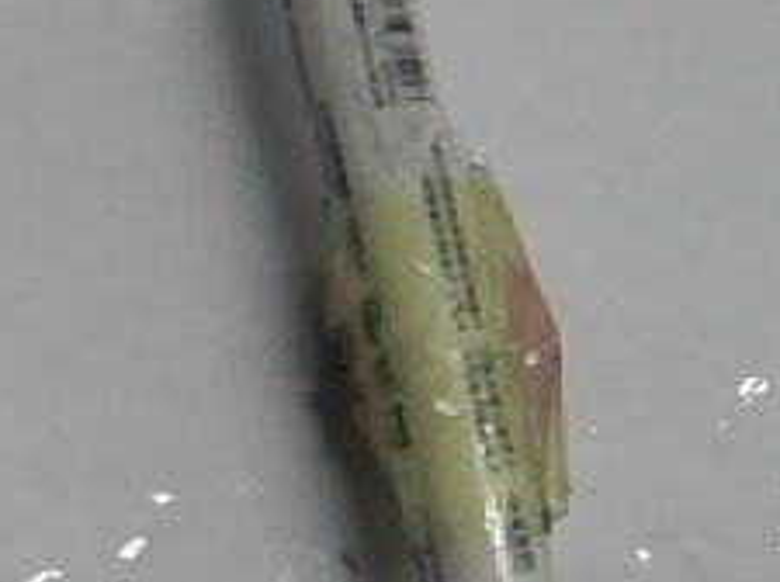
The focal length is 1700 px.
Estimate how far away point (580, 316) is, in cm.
22.7
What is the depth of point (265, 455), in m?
0.215
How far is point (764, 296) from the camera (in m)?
0.234
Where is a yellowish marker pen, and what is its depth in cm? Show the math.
Pixel: (438, 316)
Endpoints: (337, 342), (538, 288)
Span in the image = √((538 − 337)² + (342 − 288)²) = 208 px
True span ≈ 2.6 cm
Depth = focal length × true span ÷ span in the image = 1700 × 2.6 ÷ 208 = 21.2 cm
